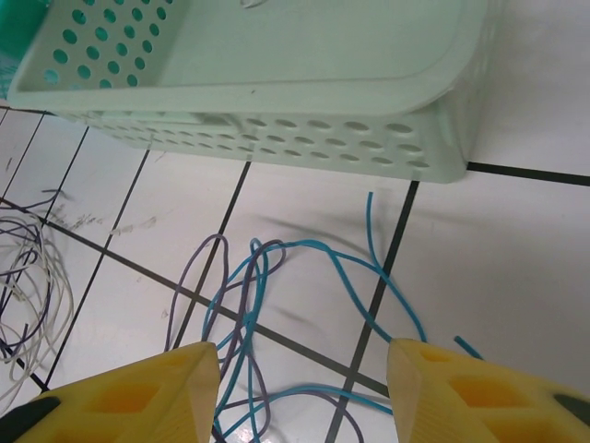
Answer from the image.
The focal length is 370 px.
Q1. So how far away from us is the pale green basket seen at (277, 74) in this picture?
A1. ~8.9 inches.

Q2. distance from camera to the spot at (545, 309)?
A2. ~5.0 inches.

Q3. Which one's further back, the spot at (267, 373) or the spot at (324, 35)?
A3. The spot at (324, 35).

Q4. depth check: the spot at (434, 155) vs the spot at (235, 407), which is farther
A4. The spot at (235, 407).

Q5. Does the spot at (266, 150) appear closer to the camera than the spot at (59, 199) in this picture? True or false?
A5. True.

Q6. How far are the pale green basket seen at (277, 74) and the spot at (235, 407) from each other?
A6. ~7.5 inches.

